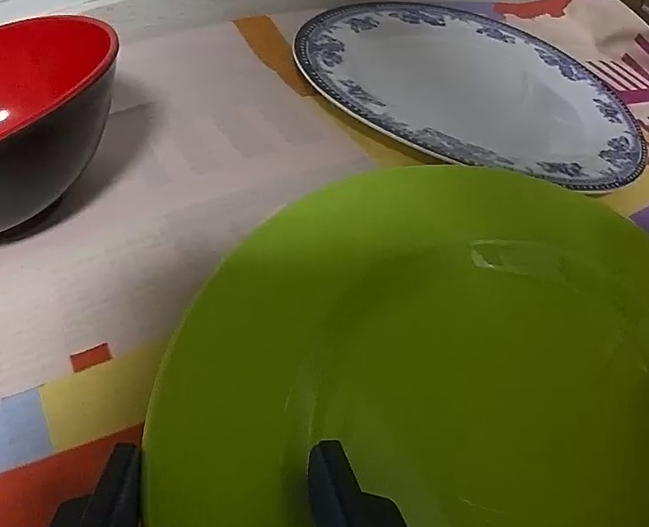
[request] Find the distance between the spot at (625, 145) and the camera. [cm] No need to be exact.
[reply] approx. 25 centimetres
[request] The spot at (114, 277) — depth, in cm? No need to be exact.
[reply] approx. 17 centimetres
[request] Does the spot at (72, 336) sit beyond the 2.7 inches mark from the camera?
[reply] yes
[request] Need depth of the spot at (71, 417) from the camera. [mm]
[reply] approx. 129 millimetres
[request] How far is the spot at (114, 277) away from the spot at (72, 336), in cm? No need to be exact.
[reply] approx. 3 centimetres
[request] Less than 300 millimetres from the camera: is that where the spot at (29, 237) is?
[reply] yes
